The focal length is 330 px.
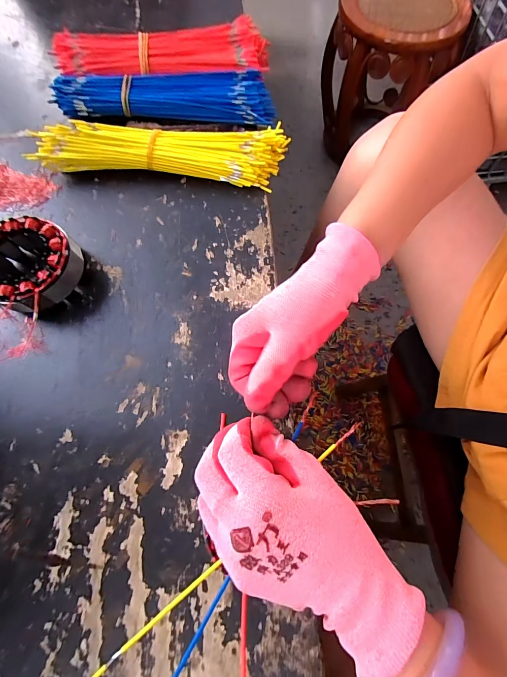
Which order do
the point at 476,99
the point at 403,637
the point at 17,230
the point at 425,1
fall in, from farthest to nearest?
the point at 425,1, the point at 17,230, the point at 476,99, the point at 403,637

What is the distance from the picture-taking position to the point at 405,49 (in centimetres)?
71.6

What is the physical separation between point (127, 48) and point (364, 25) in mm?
626

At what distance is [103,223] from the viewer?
14.96 inches

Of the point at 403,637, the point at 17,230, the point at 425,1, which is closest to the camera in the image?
the point at 403,637

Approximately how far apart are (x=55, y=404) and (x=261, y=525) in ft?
0.767

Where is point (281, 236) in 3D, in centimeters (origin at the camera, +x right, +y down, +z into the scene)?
(9.9, -31.5, 101.4)

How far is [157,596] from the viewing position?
0.844ft

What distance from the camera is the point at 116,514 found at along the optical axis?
0.282 m

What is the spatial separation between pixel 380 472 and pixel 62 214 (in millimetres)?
781

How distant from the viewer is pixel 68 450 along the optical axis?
0.305 m

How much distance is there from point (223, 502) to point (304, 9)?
174.3 cm

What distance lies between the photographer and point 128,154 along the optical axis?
1.242 ft

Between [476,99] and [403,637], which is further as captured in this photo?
[476,99]

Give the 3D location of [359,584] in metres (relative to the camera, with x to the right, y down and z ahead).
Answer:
(0.059, 0.132, 0.171)

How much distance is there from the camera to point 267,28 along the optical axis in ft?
4.169

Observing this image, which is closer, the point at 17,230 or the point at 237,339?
the point at 237,339

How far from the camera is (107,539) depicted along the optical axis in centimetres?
27.7

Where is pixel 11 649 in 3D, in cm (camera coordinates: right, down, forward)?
(-16.9, 22.3, 26.3)

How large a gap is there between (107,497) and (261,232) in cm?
28.2

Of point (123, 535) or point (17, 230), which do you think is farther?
point (17, 230)

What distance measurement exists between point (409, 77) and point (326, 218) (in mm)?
596

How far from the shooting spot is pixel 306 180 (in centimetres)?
108.2
